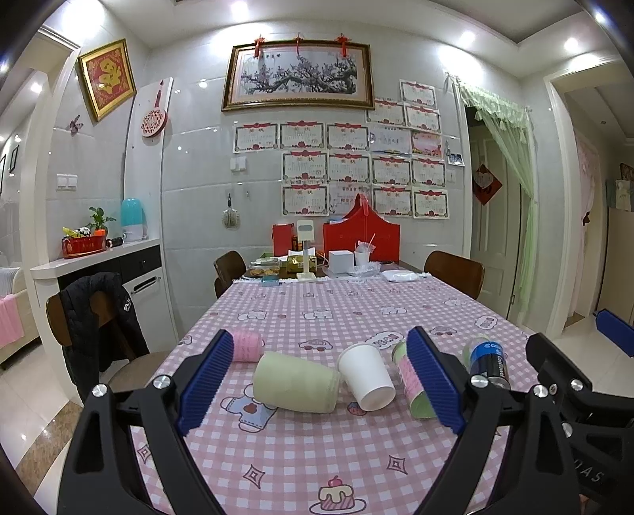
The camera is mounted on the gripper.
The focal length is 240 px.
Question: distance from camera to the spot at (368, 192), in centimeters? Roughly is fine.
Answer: 141 centimeters or so.

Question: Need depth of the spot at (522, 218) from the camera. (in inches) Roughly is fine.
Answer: 64 inches from the camera.

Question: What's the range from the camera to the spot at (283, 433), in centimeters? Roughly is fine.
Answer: Roughly 25 centimeters.

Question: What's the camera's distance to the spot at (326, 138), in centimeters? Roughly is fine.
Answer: About 132 centimeters from the camera.

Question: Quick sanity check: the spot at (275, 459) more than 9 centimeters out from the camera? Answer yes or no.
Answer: Yes

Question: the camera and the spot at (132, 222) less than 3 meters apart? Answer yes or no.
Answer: Yes

